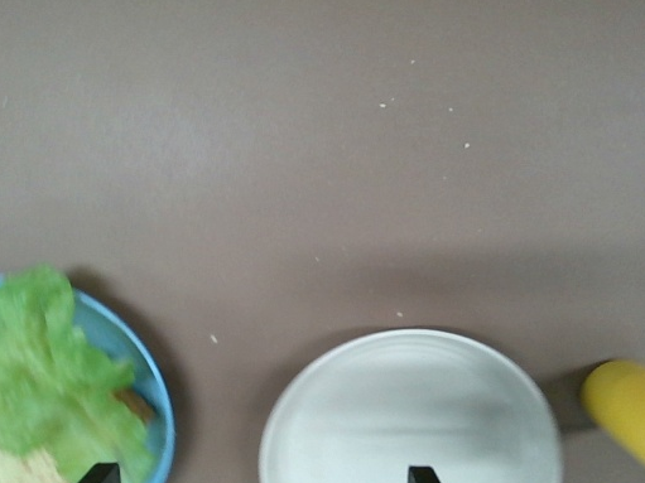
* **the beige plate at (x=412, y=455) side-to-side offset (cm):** 9.0 to the right
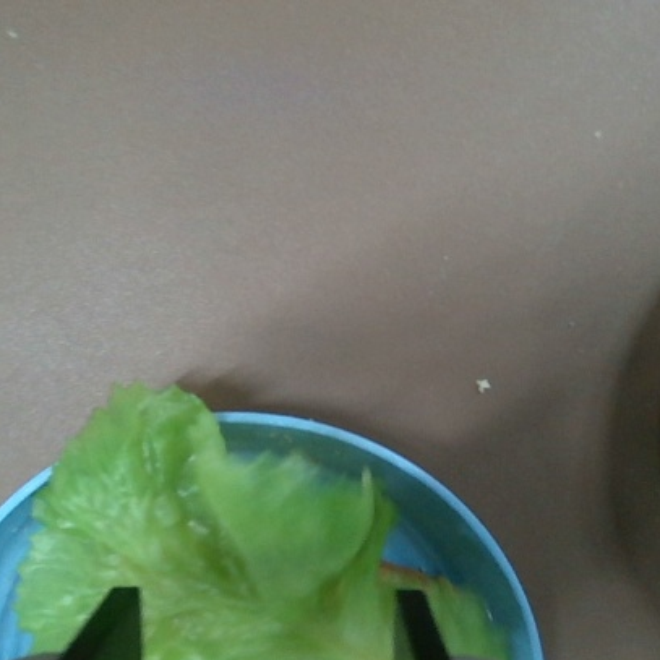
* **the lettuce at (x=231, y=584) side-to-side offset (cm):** 1.2 to the left
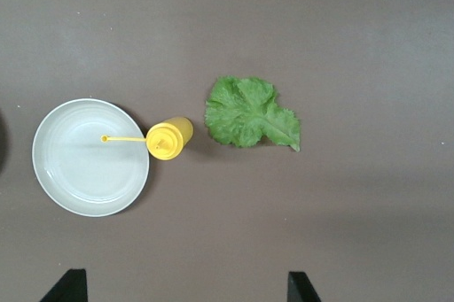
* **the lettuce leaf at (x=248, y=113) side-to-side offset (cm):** 7.1 to the right
